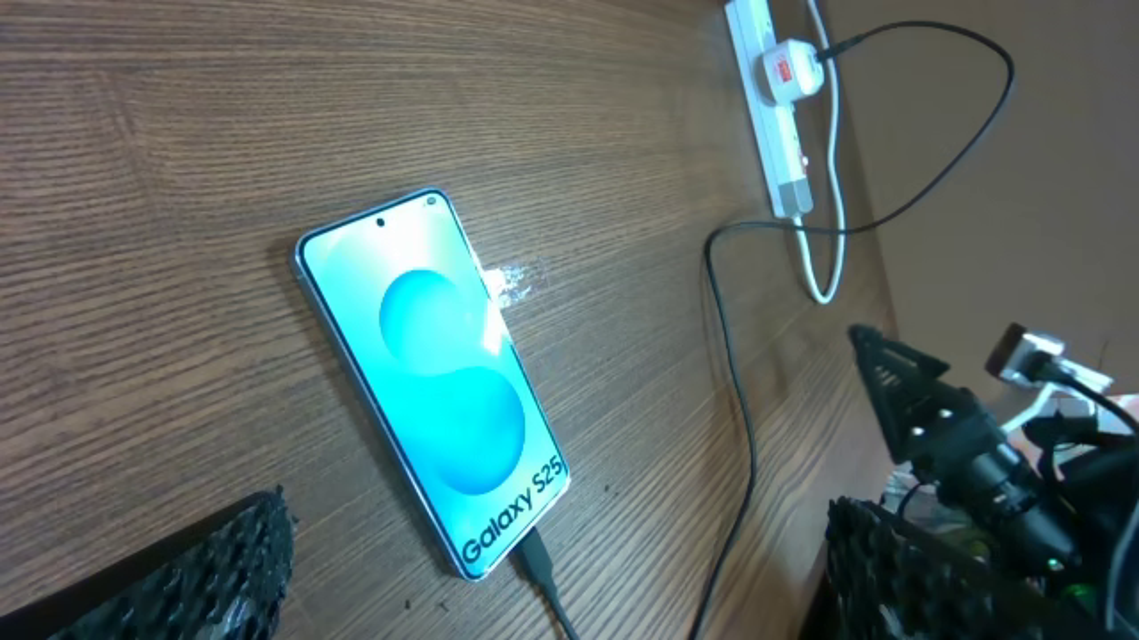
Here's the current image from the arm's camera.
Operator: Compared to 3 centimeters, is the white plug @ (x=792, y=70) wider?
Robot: yes
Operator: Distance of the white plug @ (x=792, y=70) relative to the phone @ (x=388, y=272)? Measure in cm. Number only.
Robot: 42.6
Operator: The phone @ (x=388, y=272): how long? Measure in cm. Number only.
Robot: 14.3
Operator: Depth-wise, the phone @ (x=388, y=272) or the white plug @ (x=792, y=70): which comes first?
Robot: phone
